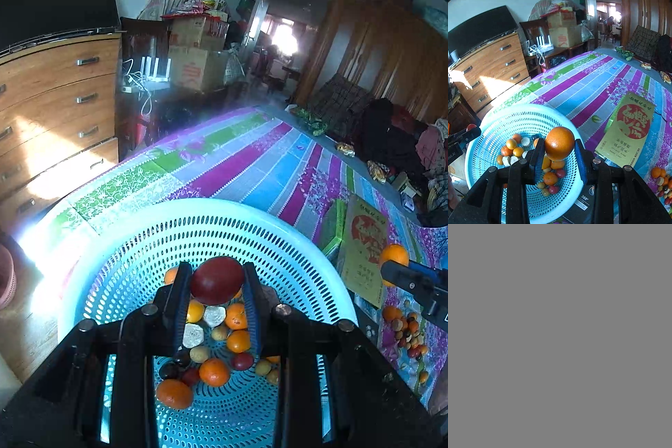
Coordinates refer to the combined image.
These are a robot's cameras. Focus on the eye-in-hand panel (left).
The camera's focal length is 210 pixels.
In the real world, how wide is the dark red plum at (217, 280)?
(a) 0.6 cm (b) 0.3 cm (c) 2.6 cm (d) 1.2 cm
(c) 2.6 cm

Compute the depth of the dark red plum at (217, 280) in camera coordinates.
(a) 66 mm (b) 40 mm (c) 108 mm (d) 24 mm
(c) 108 mm

